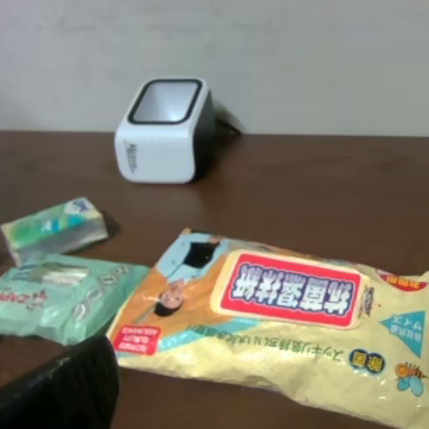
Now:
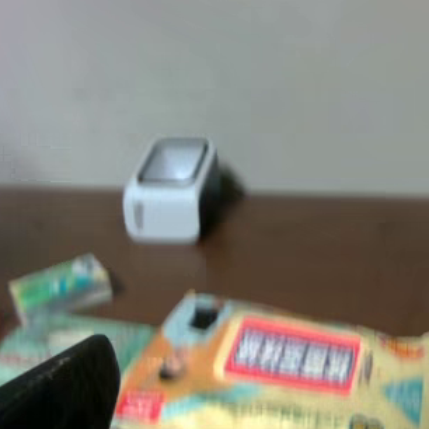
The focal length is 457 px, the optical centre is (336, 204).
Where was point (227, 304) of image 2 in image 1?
[224, 242]
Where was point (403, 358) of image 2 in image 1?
[404, 294]
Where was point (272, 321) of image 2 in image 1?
[270, 258]
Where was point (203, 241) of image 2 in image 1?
[199, 181]
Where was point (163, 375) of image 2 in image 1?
[159, 310]
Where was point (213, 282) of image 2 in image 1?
[210, 221]
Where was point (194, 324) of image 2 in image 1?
[189, 262]
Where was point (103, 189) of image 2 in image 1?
[93, 131]
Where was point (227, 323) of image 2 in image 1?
[224, 260]
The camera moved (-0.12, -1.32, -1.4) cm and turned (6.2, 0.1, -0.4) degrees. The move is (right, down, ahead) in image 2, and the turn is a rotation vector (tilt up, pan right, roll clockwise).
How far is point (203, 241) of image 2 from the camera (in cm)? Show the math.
Same point in image 1: (199, 181)
Lens distortion: small
Without the rotation = (199, 181) rotated by (-6.2, -0.1, 0.4) degrees = (198, 230)
Shift in y = 230 - 241 = -11 px
Pixels from centre = 230 - 204 = 26 px
Depth = (focal length · move down - pixels from centre · move ahead) / shift = (457 · (-1.32) - 26 · (-1.4)) / (-11) = (-603.24 - (-36.4)) / (-11) = -566.84 / (-11) = 51.5 cm
